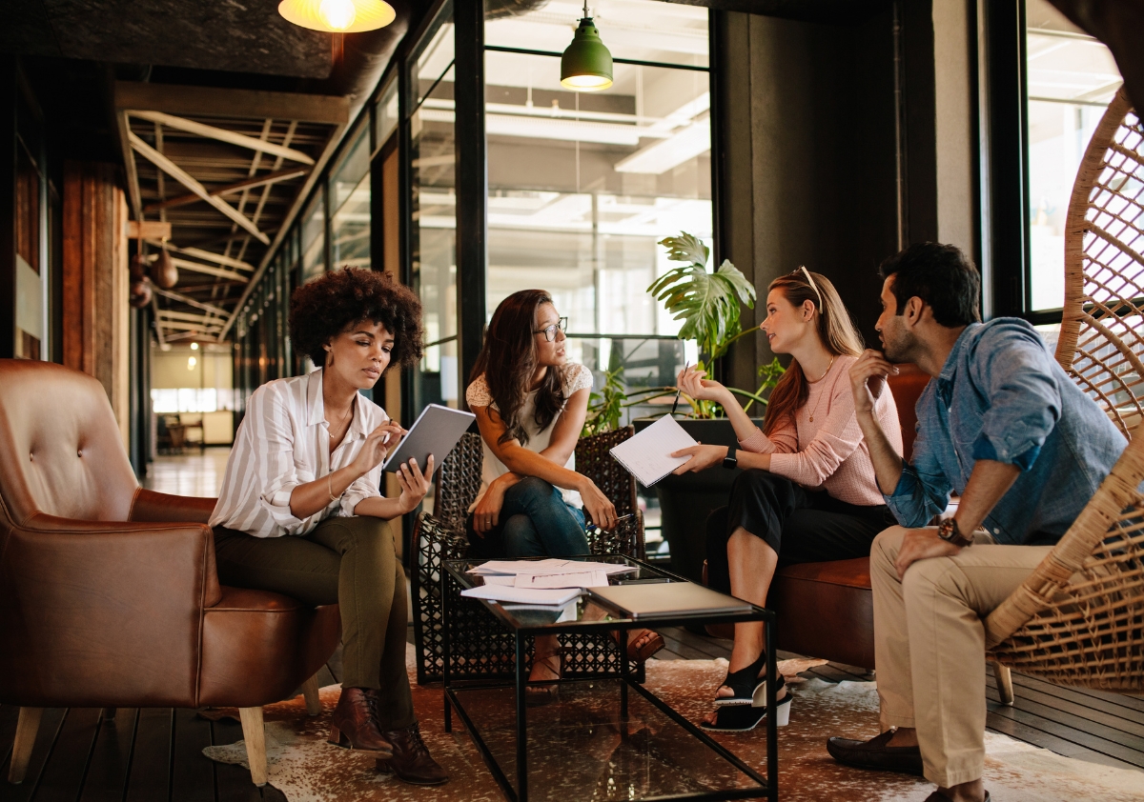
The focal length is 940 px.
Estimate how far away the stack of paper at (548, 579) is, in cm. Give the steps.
Opposite edges: (461, 594), (637, 568)
True size ≈ 37.2 cm
Apparent size = √((637 - 461)² + (594 - 568)²) = 178 px
Distance from the camera = focal length · true size / apparent size = 940 · 37.2 / 178 = 196.4 cm
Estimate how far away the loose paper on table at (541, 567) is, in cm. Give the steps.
Opposite edges: (469, 570), (637, 568)
True size ≈ 38.2 cm
Apparent size = √((637 - 469)² + (570 - 568)²) = 168 px
Distance from the camera = focal length · true size / apparent size = 940 · 38.2 / 168 = 213.7 cm
